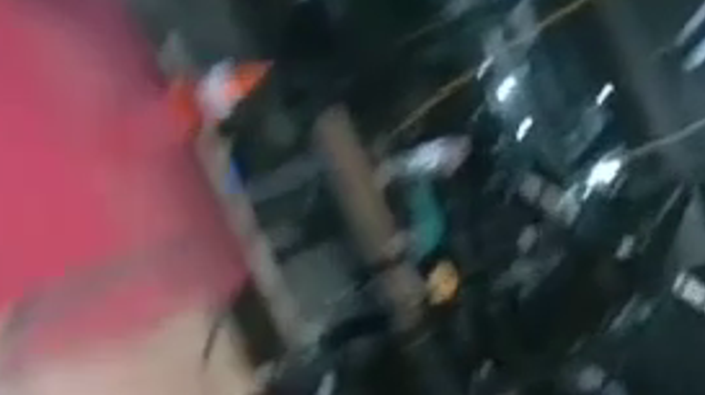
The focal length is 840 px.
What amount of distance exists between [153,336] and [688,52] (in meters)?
3.870

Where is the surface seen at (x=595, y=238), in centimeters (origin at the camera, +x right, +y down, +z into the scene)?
(16.2, 2.7, 54.5)

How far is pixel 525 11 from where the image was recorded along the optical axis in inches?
165.98

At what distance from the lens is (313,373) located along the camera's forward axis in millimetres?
740

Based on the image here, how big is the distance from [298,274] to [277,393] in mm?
2436

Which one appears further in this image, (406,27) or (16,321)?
(406,27)

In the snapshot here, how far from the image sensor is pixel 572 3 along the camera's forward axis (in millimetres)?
4159

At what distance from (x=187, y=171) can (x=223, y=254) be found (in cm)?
6.0

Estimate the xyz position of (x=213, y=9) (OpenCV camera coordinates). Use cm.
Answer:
(-67.4, -94.2, 461.0)

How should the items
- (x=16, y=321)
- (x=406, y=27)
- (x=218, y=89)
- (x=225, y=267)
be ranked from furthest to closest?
(x=406, y=27)
(x=218, y=89)
(x=225, y=267)
(x=16, y=321)

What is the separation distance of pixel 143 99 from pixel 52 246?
123 mm

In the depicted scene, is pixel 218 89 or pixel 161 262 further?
pixel 218 89

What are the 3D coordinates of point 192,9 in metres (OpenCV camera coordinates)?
(-0.776, -0.940, 4.623)

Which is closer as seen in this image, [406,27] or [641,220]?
[641,220]

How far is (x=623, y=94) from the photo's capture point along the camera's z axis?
408.3 centimetres

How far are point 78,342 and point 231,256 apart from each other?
12.0 centimetres

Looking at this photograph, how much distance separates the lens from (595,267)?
0.551 meters

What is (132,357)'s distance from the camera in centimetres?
53.9

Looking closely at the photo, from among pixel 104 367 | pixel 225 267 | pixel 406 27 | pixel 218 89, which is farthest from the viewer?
pixel 406 27

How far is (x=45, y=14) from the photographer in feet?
1.974

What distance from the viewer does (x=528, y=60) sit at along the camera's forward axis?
13.786ft

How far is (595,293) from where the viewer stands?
0.559 m

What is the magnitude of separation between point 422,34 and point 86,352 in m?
4.008
